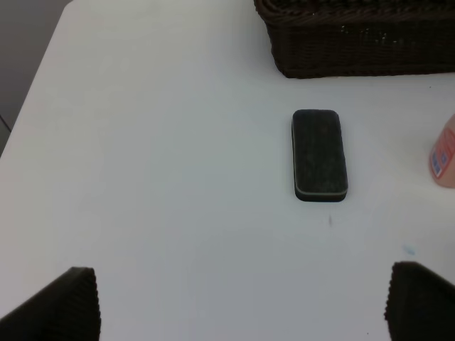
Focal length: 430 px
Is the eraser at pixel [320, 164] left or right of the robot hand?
right

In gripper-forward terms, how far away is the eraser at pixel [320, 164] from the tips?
29.7 cm

